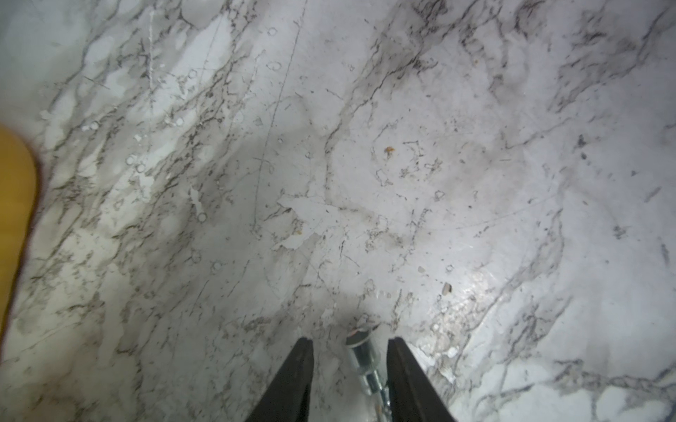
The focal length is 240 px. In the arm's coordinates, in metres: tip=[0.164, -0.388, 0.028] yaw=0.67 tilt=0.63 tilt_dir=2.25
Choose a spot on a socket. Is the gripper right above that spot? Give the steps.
Socket: pixel (363, 356)
Spot straight below the gripper: (345, 334)
Error right in the picture ≈ 0.008 m
Error up in the picture ≈ -0.008 m
Picture right, in the arm's axes = (cos(yaw), sin(yaw)) = (cos(0.67), sin(0.67)) = (0.784, 0.621)
Picture up, in the arm's axes = (-sin(yaw), cos(yaw)) = (-0.621, 0.784)
Move = error right × picture right + error up × picture up = 0.008 × (0.784, 0.621) + (-0.008) × (-0.621, 0.784) = (0.011, -0.001) m
Target = tip + move = (0.164, -0.388) + (0.011, -0.001) = (0.175, -0.389) m
Distance to move = √(0.011² + (-0.001)²) = 0.011 m
Lined up (within 0.02 m)? 0.011 < 0.02, so yes
